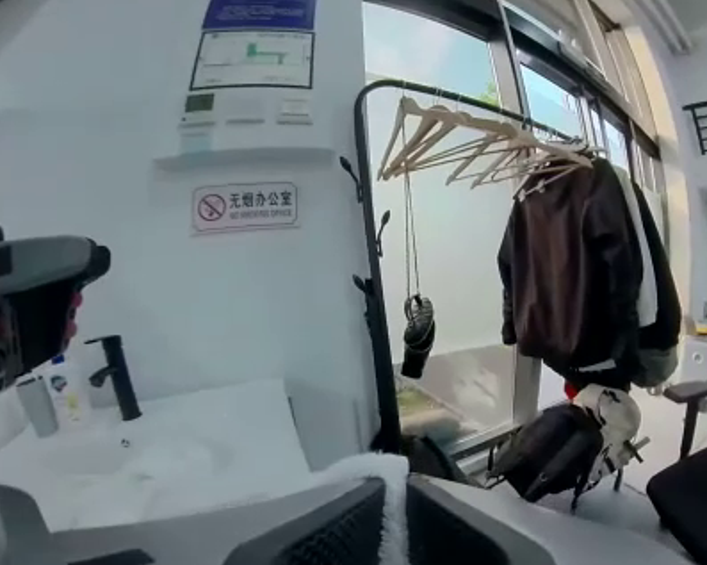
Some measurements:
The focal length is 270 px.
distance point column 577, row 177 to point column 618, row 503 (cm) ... 141.1
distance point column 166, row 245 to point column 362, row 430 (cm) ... 68.9
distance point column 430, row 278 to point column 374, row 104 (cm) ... 63.3
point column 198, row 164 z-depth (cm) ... 61.8
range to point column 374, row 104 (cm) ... 70.3
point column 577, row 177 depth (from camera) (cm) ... 66.9
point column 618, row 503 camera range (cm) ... 57.7
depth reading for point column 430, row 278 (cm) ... 103.7
